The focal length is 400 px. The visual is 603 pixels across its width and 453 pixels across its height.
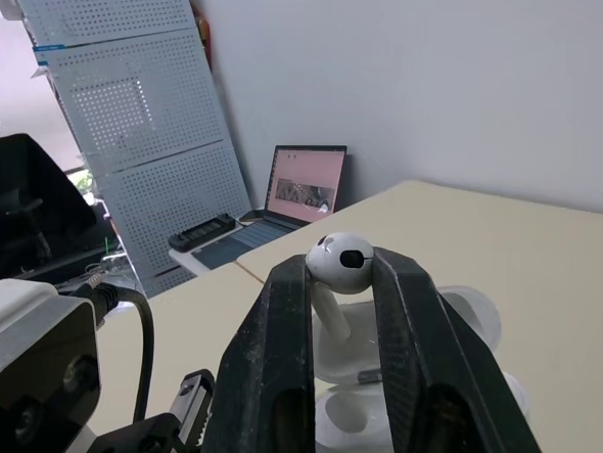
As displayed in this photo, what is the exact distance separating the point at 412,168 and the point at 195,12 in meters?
1.044

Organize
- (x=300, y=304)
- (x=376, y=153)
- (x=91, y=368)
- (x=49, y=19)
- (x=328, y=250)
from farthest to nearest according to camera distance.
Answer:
(x=49, y=19) → (x=376, y=153) → (x=91, y=368) → (x=328, y=250) → (x=300, y=304)

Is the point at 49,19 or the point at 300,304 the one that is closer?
the point at 300,304

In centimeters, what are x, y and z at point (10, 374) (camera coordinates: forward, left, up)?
(9.5, 7.0, -3.5)

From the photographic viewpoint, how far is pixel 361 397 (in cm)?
10.8

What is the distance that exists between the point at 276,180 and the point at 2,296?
1115 millimetres

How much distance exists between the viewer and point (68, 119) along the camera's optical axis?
4.180 feet

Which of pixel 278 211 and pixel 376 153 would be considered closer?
pixel 376 153

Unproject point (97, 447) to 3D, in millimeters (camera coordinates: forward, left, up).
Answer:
(130, 67, -72)

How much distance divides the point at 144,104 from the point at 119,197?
0.336m

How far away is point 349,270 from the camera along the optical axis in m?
0.095

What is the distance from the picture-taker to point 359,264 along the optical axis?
0.097 metres

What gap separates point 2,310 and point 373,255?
0.322ft

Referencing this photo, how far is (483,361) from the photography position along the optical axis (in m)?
0.063

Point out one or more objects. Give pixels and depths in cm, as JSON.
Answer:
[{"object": "earbud", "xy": [339, 262], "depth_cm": 9.5}]

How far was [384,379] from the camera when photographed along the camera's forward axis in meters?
0.077

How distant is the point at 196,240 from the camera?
117.7 cm

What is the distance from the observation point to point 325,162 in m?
1.017
